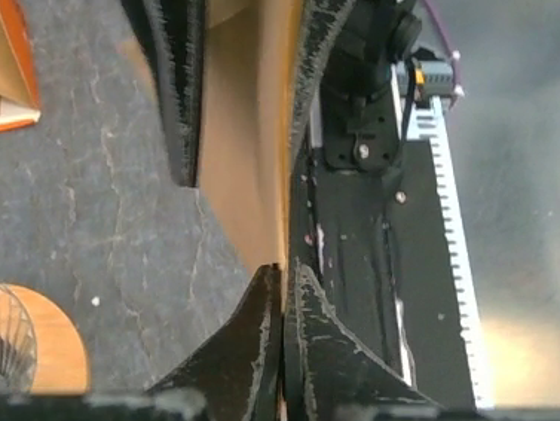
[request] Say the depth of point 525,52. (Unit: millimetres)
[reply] approximately 653 mm
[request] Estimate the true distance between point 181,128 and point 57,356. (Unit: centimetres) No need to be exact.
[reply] approximately 26 cm
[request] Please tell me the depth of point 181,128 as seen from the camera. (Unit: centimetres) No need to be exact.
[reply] approximately 14 cm
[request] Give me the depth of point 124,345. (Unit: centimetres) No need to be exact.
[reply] approximately 51 cm
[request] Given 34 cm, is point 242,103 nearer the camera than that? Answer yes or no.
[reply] yes
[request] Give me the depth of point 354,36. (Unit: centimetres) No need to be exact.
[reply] approximately 51 cm
